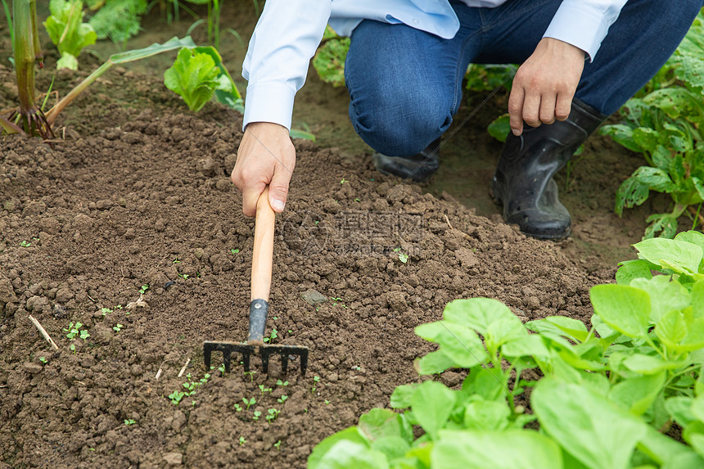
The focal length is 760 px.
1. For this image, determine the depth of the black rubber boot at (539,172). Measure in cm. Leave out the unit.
164
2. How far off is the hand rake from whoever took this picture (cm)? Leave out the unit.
116
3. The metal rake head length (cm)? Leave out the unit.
15
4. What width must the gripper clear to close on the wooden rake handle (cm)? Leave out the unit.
3
